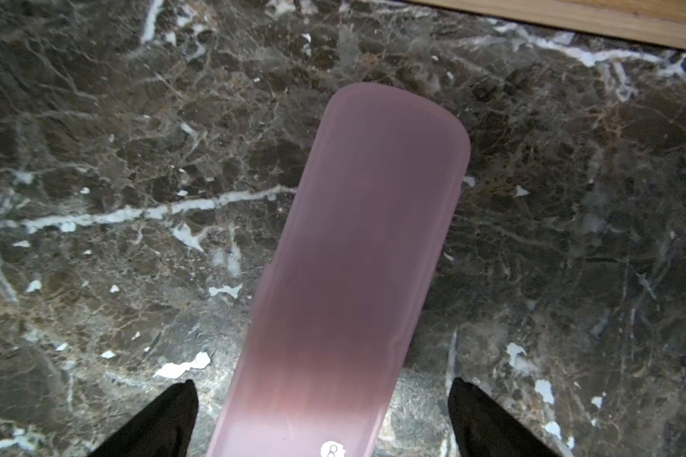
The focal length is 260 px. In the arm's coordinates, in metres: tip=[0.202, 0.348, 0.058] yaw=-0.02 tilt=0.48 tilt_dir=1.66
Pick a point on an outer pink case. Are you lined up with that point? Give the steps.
Outer pink case: at (335, 378)
Where the gripper would land: (324, 357)
Error right in the image ~ 0.005 m
Error up in the image ~ -0.010 m
Image right, in the arm's axes = (cos(yaw), sin(yaw)) = (cos(-0.02), sin(-0.02)) = (1.000, -0.020)
Image up, in the arm's axes = (-sin(yaw), cos(yaw)) = (0.020, 1.000)
Move = error right * image right + error up * image up = 0.005 * (1.000, -0.020) + (-0.010) * (0.020, 1.000) = (0.005, -0.010) m
New position = tip + move = (0.202, 0.348) + (0.005, -0.010) = (0.207, 0.338) m
Length of the move = sqrt(0.005**2 + (-0.010)**2) = 0.011 m
Lined up (within 0.02 m)? 0.011 < 0.02, so yes
